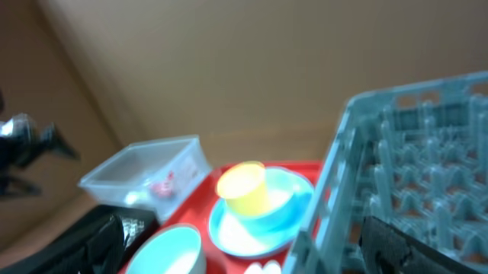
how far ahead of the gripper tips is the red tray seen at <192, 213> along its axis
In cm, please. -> 32.1 cm.
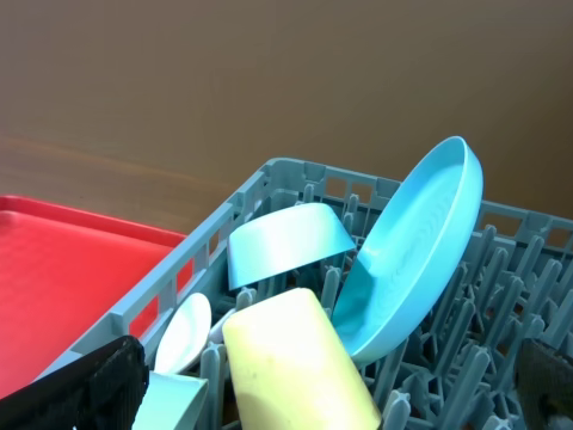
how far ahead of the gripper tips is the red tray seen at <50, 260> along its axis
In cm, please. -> 25.7 cm.
